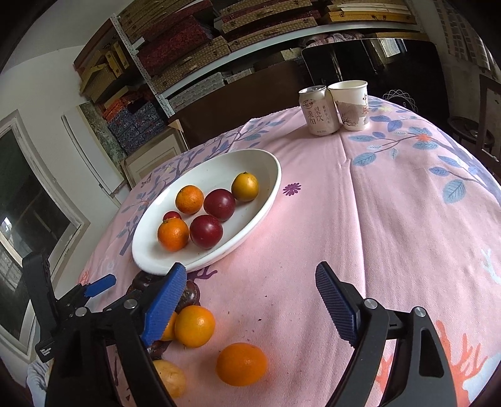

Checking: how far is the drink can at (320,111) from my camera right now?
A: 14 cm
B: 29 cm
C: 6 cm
B: 29 cm
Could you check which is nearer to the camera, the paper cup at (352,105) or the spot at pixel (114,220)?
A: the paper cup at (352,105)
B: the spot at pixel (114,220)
A: the paper cup at (352,105)
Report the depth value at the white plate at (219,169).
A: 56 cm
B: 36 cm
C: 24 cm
B: 36 cm
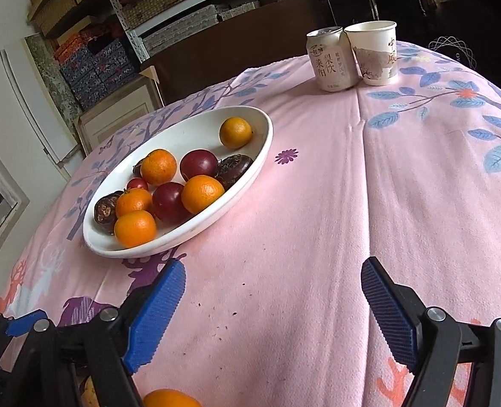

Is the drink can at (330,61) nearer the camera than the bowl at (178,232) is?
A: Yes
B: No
B: No
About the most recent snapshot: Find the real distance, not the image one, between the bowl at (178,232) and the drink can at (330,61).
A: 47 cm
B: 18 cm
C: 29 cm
C: 29 cm
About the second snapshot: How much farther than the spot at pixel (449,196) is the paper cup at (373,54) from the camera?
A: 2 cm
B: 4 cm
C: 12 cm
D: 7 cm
C: 12 cm
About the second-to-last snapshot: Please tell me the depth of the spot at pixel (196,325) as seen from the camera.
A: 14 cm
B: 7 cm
A: 14 cm
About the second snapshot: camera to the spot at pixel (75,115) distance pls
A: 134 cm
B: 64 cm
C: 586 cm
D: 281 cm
A: 134 cm
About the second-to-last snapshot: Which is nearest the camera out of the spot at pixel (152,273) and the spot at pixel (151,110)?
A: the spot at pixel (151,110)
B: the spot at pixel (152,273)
B: the spot at pixel (152,273)
